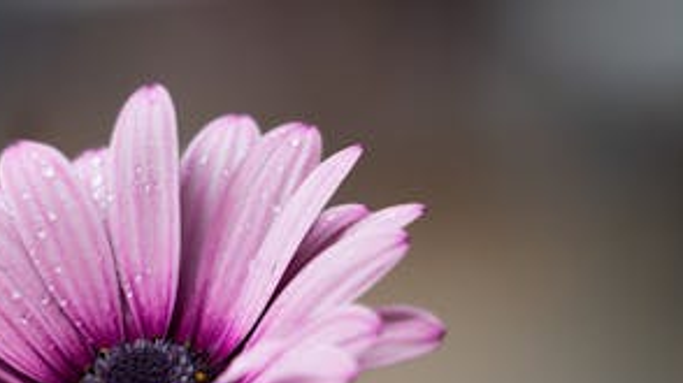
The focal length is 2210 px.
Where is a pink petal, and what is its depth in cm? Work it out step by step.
Pixel: (147, 207)
Edges: (145, 87), (149, 335)
Size in the image = √((149 − 145)² + (335 − 87)²) = 248 px
Physical size ≈ 2.4 cm
Depth = focal length × physical size / size in the image = 2210 × 2.4 / 248 = 21.4 cm
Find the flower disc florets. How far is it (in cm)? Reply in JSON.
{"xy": [138, 381], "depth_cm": 22.3}
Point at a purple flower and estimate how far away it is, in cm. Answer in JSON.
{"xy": [128, 295], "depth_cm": 22.3}
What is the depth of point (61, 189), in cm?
21.2
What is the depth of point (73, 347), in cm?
22.2
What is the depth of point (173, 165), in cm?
21.1
